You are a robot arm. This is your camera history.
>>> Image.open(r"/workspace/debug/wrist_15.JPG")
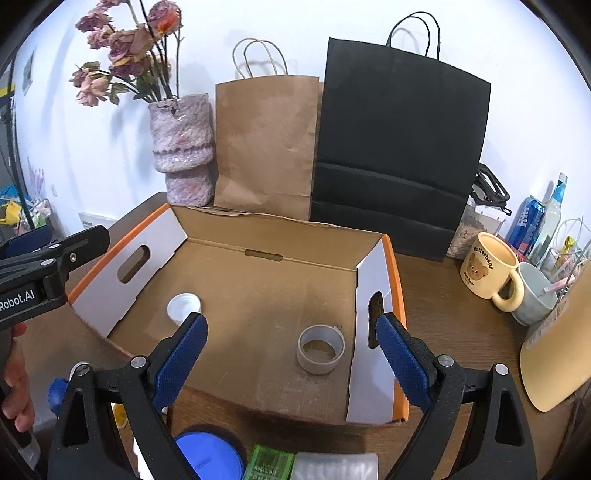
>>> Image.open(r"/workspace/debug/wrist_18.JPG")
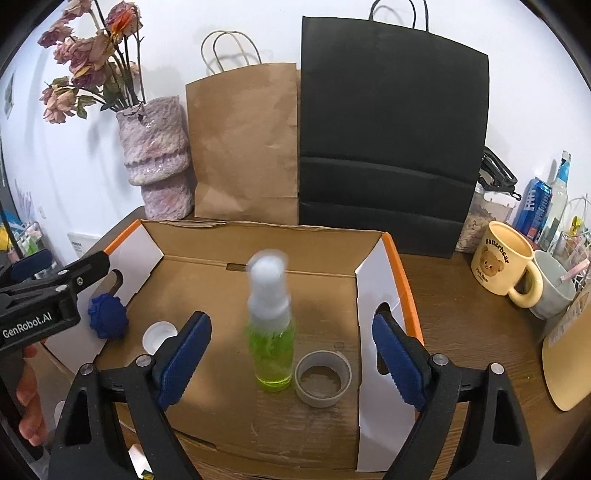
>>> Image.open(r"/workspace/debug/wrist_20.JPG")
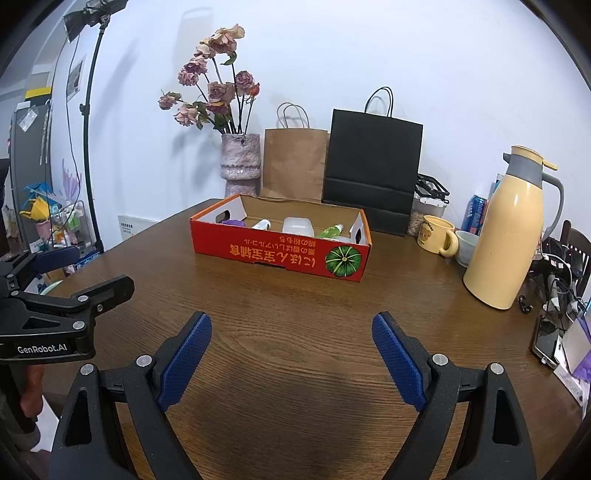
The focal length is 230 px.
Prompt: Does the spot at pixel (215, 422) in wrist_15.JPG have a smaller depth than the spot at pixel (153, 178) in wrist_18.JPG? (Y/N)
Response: Y.

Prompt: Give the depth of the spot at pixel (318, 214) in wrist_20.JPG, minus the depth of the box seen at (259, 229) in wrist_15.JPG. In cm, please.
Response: 25.3 centimetres.

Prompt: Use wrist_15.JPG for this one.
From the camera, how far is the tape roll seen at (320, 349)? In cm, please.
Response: 21.8 centimetres.

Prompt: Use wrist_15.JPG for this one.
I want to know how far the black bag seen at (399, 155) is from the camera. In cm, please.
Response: 27.8 centimetres.

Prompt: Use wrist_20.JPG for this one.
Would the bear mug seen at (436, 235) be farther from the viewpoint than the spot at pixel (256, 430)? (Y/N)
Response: Y.

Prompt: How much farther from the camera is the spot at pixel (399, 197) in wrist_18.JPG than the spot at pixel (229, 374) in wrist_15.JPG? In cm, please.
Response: 8.4 centimetres.

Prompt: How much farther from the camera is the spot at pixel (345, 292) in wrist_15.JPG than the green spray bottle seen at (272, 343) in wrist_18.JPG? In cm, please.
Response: 16.7 centimetres.

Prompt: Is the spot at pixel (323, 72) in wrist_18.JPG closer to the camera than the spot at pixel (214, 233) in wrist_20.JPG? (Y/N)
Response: Y.

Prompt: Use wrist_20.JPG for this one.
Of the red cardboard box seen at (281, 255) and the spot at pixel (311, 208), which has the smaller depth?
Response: The red cardboard box seen at (281, 255).

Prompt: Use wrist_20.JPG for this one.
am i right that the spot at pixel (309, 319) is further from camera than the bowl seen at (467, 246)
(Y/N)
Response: N.

